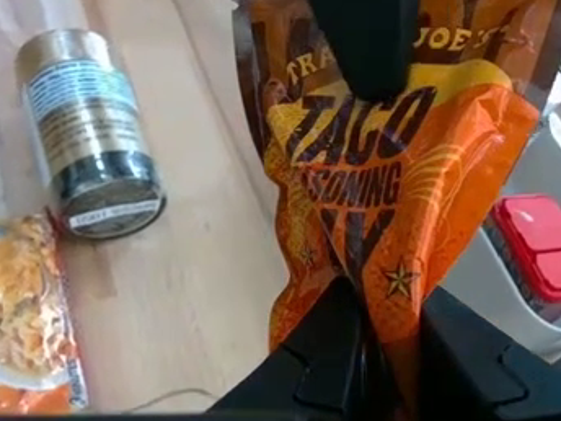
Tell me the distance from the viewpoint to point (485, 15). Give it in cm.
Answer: Approximately 9.6 centimetres.
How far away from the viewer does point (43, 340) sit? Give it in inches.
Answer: That's 9.3 inches.
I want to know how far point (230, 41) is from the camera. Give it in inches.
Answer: Its depth is about 17.2 inches.
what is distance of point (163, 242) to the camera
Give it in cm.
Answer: Around 31.7 centimetres.
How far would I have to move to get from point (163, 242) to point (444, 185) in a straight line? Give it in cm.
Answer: Approximately 24.9 centimetres.
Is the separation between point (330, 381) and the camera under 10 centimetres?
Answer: yes
